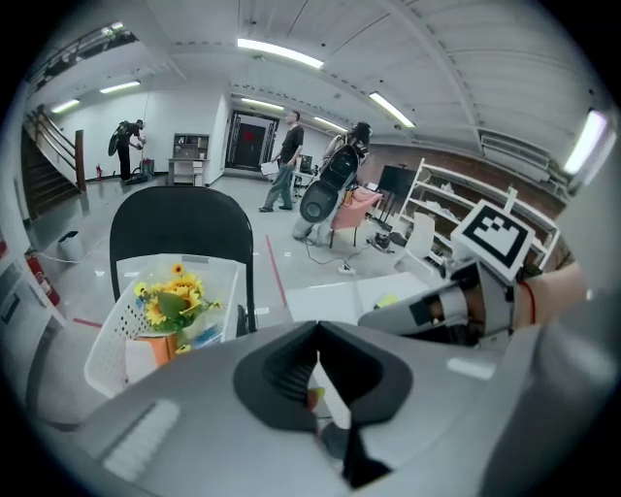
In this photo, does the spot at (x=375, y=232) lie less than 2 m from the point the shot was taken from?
Nope.
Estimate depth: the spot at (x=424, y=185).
2.64 m.
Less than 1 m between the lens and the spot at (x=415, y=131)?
Nope.
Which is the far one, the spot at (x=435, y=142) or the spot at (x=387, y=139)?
The spot at (x=387, y=139).
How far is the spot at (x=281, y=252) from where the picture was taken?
1.58 m.
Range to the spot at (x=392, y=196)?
3.81 m.
